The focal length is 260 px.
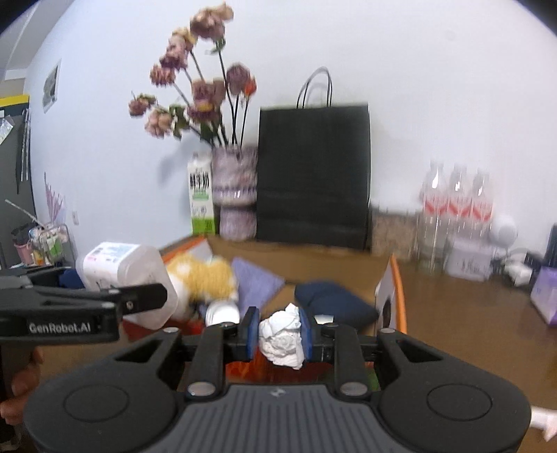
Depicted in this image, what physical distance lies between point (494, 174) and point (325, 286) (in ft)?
1.74

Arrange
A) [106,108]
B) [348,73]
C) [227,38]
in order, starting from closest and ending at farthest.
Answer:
[348,73], [227,38], [106,108]

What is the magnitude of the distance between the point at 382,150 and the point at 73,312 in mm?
643

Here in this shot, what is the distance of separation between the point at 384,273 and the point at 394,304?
0.12m

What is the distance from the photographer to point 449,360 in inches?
2.38

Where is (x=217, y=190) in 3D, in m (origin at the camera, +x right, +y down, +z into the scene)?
(-0.158, -0.155, 0.636)

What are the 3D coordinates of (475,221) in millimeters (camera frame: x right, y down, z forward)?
(453, -70, 468)

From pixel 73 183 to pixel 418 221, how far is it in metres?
1.72

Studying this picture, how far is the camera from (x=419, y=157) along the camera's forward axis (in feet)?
1.73

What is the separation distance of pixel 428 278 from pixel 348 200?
22.9cm

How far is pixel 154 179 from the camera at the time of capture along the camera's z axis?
34.56 inches

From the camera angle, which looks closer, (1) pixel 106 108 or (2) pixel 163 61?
(2) pixel 163 61

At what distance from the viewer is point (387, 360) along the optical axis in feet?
0.24

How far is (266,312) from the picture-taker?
366 mm

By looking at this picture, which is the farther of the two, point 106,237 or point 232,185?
point 106,237

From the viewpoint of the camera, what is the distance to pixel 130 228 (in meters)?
1.03

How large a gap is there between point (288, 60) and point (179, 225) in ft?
2.16

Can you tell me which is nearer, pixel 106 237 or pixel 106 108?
pixel 106 108

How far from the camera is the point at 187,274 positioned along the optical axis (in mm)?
317

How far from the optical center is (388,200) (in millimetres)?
596

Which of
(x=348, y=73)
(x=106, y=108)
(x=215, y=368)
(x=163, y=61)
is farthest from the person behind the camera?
(x=106, y=108)

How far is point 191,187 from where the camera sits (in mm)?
684

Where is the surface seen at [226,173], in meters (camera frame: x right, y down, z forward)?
(-0.127, -0.190, 0.603)
